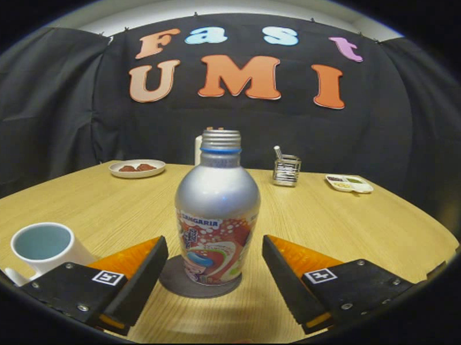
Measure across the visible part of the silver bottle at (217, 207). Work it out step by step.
Real size ~ 5.4 cm
Endpoints: (174, 201), (258, 213)
Apparent size = sqrt((258 - 174)**2 + (213 - 201)**2) = 85 px
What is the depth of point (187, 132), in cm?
87.9
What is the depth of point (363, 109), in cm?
59.8
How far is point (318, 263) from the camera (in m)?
0.087
